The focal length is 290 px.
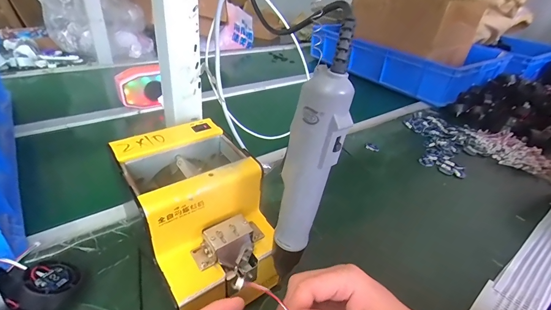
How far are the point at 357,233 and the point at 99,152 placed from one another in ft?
3.489

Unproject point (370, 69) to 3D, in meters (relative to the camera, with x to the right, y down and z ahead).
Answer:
(0.336, -0.303, 1.033)

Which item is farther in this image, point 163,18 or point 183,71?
point 183,71

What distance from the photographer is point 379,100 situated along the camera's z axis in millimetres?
1052

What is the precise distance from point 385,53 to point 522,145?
0.464 metres

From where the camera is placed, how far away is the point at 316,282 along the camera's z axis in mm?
232

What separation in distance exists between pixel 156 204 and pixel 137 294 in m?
0.150

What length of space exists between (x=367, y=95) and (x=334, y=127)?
946mm

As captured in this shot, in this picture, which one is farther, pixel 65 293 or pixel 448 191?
pixel 448 191

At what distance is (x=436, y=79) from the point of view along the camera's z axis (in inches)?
34.73

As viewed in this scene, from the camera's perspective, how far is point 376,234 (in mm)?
516

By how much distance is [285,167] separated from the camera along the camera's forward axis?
253mm

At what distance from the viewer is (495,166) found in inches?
26.71

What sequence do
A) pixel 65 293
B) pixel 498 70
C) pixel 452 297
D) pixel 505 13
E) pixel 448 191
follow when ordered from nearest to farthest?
pixel 65 293 → pixel 452 297 → pixel 448 191 → pixel 498 70 → pixel 505 13

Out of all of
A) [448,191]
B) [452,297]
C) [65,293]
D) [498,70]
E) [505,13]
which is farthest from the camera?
[505,13]

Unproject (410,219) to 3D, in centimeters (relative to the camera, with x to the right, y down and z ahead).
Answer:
(24.6, 11.7, 53.4)

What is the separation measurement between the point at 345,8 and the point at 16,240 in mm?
448

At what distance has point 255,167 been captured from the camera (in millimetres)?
309

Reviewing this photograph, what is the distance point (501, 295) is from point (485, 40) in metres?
1.236

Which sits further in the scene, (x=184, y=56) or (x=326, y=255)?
(x=326, y=255)

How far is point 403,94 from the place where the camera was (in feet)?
3.153

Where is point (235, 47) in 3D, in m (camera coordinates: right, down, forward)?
(-0.163, -0.433, 1.176)

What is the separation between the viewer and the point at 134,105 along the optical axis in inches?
27.10
